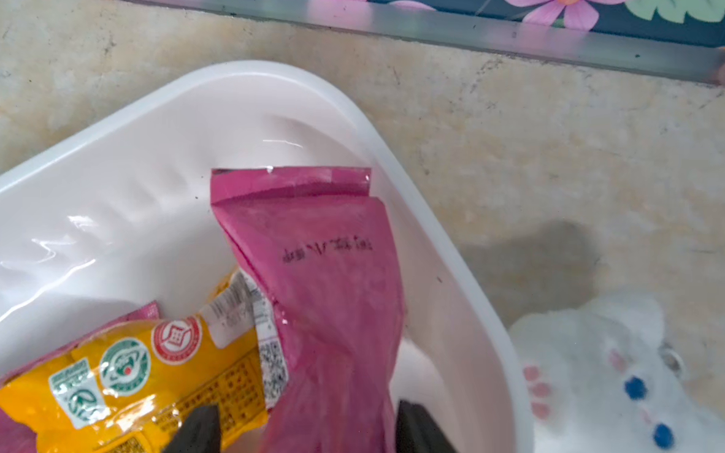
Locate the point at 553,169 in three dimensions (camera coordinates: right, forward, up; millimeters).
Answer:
(92, 223, 28)

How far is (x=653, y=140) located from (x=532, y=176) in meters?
0.067

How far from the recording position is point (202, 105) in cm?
14.0

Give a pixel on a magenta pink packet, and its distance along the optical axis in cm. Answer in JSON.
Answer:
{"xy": [324, 320], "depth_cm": 10.1}

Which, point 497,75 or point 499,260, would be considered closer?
point 499,260

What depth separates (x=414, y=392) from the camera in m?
0.184

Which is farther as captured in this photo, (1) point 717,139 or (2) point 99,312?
(1) point 717,139

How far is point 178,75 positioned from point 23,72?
0.279 ft

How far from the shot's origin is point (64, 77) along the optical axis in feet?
0.629

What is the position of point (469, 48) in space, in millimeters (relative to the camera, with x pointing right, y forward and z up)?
(57, 235, 93)

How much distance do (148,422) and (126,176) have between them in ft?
0.270

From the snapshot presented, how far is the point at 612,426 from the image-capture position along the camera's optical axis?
6.20 inches

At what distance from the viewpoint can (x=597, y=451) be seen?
155mm

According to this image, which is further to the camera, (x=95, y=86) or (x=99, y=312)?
(x=95, y=86)

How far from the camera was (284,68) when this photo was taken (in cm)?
13.9

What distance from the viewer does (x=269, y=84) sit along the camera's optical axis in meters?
0.139

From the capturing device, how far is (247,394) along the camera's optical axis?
131mm

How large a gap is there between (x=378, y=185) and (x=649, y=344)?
11.4cm

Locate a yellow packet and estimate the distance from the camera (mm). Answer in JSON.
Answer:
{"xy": [134, 409], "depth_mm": 117}
